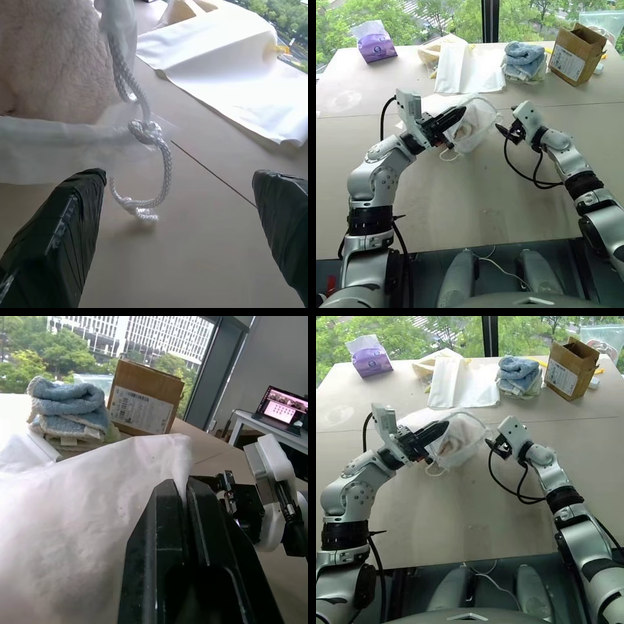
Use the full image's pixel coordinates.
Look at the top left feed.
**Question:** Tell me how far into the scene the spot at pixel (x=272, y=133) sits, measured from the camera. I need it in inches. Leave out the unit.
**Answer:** 11.5

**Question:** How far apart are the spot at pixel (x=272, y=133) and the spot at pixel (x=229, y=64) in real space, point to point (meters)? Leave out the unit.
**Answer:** 0.149

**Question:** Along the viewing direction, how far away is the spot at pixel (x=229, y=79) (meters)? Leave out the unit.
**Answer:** 0.388

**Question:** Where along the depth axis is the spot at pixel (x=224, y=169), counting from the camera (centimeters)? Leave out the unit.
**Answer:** 23.0

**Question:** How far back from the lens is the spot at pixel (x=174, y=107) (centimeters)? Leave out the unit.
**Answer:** 29.7

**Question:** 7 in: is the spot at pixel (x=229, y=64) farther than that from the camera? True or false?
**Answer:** True

